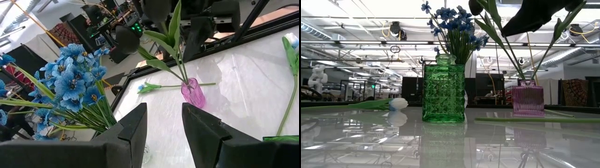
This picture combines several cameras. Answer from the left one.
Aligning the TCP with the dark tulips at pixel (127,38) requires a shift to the left.
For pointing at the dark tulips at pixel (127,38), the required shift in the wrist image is up.
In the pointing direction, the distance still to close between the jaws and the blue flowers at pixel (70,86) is 2.8 inches.
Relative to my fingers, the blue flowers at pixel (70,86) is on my left.
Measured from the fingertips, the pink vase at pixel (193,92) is 11.9 inches away.
